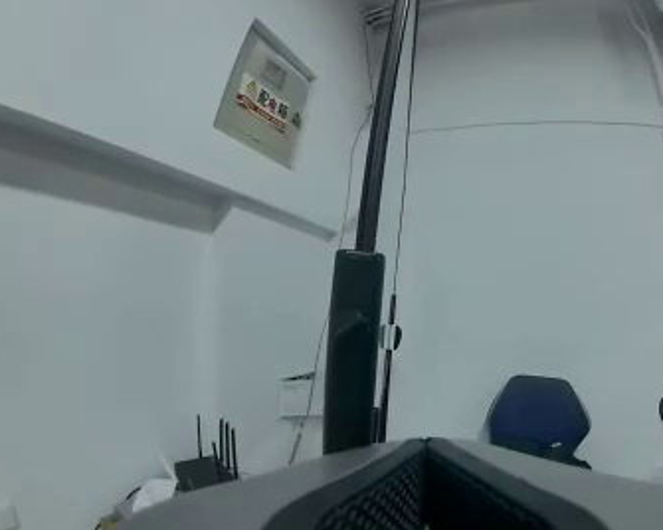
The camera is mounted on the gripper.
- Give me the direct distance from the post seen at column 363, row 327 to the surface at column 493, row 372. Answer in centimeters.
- 138.0 centimeters
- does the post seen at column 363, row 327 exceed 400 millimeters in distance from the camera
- No
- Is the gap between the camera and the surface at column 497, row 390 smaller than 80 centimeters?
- No
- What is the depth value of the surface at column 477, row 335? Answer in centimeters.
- 133.4 centimeters
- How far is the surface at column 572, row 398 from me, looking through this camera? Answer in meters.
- 0.950 meters
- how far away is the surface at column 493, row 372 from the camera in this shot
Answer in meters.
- 1.257 meters
